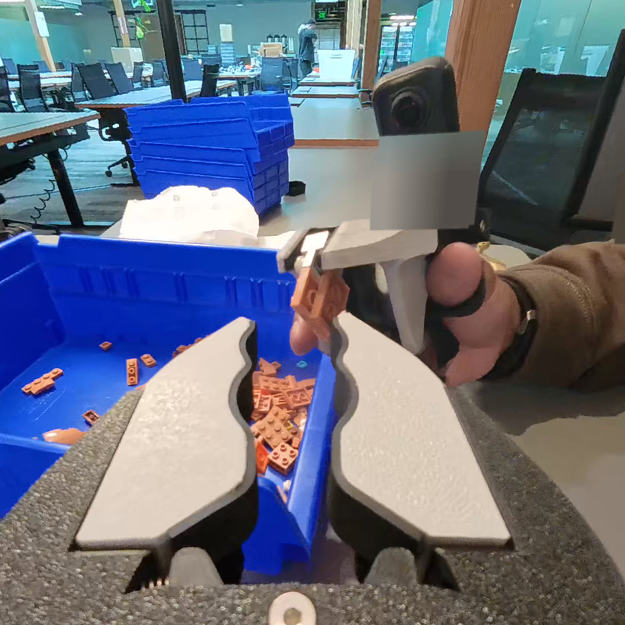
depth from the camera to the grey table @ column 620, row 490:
25.3 cm
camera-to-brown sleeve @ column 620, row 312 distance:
30.2 cm
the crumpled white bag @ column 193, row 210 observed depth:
62.3 cm
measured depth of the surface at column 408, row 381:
9.6 cm
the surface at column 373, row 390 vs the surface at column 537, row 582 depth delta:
3.8 cm
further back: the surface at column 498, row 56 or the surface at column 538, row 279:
the surface at column 498, row 56
